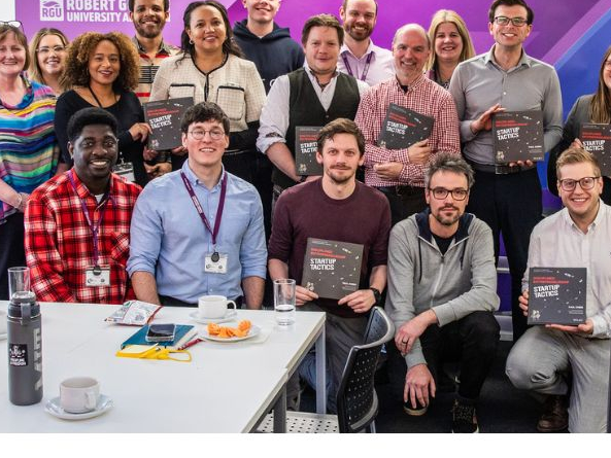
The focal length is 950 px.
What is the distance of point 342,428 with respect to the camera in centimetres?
296

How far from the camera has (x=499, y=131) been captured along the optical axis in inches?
170

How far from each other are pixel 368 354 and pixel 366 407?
24 centimetres

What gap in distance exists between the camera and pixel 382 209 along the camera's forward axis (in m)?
3.79

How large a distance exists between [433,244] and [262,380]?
1.36 metres

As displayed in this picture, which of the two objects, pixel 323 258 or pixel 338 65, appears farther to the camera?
pixel 338 65

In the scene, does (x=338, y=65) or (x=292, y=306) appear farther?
(x=338, y=65)

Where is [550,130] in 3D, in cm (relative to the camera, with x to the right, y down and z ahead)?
(118, -48, 446)

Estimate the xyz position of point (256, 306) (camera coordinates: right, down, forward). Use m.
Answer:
(-0.18, 0.29, 3.68)

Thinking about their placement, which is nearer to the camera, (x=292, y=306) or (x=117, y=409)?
(x=117, y=409)

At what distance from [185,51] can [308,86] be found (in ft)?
2.05

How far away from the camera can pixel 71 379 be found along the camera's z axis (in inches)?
94.7

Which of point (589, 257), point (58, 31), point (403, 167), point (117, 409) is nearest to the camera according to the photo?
point (117, 409)

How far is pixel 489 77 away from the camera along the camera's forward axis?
444 centimetres

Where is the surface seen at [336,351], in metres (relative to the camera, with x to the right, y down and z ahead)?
(0.12, 0.46, 3.63)

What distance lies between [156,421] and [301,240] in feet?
4.97

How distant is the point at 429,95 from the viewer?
14.1 ft

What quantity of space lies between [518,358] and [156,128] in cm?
190

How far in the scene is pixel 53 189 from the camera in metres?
3.69

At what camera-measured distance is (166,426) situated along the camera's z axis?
7.65ft

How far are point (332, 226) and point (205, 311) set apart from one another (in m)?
0.81

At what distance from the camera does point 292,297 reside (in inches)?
121

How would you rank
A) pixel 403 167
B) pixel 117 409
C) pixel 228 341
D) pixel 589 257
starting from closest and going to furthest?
pixel 117 409 → pixel 228 341 → pixel 589 257 → pixel 403 167
